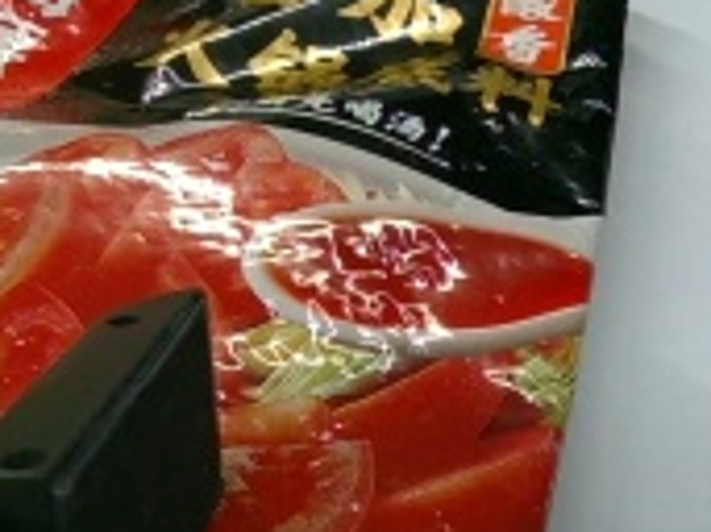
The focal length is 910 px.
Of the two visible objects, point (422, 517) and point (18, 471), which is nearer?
point (18, 471)

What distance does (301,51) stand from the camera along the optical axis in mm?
169

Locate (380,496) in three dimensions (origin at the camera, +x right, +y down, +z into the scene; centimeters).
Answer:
(0.3, 2.4, 9.3)

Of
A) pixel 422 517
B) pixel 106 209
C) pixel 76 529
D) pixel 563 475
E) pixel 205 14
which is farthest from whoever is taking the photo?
pixel 205 14

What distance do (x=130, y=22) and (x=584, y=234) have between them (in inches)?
3.81

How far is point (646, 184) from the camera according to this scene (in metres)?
0.189

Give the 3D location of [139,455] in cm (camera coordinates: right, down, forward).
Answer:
(-1.5, 1.4, 6.6)

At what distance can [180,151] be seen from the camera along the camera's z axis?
0.414 ft

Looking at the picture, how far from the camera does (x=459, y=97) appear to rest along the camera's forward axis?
0.498 ft

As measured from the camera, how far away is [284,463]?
95 millimetres

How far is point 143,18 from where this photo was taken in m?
0.176

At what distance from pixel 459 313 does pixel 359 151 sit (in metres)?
0.033

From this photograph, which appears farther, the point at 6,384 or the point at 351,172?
the point at 351,172

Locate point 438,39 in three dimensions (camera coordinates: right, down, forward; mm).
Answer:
(16, -44, 174)

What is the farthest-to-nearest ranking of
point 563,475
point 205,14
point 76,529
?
1. point 205,14
2. point 563,475
3. point 76,529

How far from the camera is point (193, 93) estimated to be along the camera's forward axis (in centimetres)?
15.9

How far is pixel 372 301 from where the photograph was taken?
4.42 inches

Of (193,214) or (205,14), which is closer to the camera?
(193,214)

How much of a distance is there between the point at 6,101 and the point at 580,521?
0.377 feet

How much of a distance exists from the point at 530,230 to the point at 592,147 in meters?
0.029

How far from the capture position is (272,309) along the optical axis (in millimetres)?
109

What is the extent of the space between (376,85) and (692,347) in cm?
7.4

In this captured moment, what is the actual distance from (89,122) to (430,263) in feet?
0.182
